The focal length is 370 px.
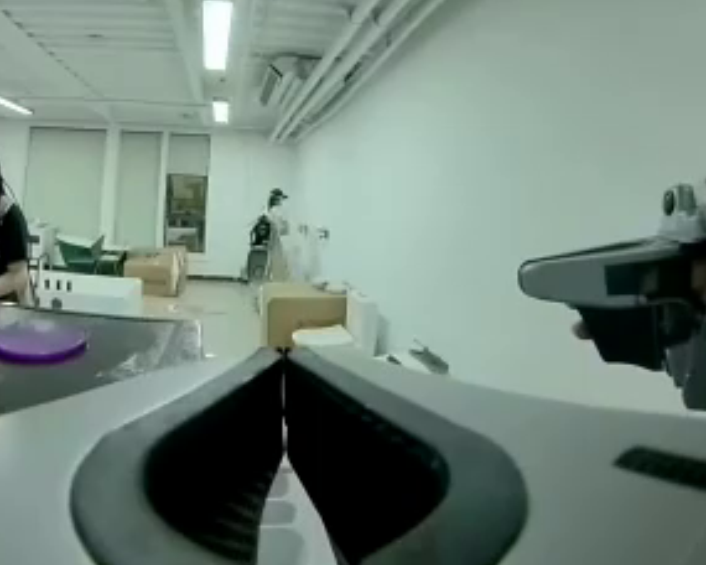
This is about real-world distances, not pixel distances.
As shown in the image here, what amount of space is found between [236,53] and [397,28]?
5.324 feet

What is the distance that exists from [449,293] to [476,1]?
1.633 meters

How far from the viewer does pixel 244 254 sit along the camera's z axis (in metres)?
4.741

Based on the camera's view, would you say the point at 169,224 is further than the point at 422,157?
Yes

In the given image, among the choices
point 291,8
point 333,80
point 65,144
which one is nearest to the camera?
point 291,8

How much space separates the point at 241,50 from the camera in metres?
2.833

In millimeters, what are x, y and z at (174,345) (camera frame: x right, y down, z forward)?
(-297, 119, 611)

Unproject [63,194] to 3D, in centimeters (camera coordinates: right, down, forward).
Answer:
(-357.8, -91.4, 372.8)

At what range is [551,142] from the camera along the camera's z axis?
1430 millimetres

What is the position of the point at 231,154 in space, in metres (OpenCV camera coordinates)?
(-1.528, -1.586, 4.383)

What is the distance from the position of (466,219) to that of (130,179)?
4.015 m

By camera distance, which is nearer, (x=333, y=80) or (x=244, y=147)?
(x=333, y=80)

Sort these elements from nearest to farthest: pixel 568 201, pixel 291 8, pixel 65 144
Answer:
pixel 568 201
pixel 291 8
pixel 65 144

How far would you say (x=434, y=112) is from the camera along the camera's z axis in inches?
85.77

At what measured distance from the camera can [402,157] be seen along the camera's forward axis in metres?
2.634

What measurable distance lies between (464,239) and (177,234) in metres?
3.679

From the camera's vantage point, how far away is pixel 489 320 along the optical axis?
195.8 cm

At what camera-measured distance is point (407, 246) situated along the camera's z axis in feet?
8.840

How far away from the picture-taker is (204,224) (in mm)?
4490

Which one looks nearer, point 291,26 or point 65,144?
point 291,26

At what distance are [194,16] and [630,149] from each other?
2.898m

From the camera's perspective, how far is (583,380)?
1431 mm

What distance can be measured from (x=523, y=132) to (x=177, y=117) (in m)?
4.058
